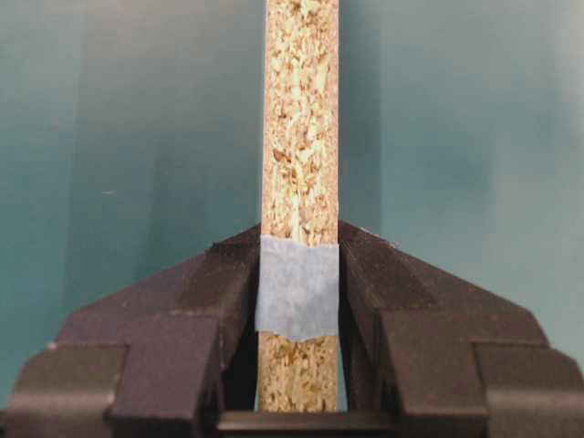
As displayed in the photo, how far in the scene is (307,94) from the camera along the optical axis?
5.27 inches

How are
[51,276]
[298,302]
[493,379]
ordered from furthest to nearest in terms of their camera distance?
[51,276], [298,302], [493,379]

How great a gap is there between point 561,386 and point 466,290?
0.03 m

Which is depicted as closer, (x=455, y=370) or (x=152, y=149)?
(x=455, y=370)

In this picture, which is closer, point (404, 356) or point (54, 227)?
point (404, 356)

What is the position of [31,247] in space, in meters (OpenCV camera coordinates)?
(-0.082, 0.011, 0.190)

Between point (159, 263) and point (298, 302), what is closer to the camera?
point (298, 302)

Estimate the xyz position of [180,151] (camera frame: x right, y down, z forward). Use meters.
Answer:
(-0.034, -0.022, 0.196)

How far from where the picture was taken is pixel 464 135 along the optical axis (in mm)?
203

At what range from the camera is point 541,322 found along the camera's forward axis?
0.648ft

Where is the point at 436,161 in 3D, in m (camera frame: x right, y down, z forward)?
(0.054, -0.019, 0.202)

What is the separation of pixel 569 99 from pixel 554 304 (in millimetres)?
74

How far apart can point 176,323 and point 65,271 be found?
123 millimetres

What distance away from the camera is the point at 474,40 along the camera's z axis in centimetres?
20.8

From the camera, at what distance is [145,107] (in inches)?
7.75

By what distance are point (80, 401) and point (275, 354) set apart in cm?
6.5

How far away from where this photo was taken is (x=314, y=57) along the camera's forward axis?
0.443ft

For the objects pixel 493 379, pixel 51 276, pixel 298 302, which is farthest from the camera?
pixel 51 276

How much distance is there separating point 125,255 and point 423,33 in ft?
0.42

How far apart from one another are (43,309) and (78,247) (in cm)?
2.3

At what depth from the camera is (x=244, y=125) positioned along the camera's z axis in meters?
0.20

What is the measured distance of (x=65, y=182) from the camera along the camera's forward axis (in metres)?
0.19

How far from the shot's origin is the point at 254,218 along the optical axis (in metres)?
0.20
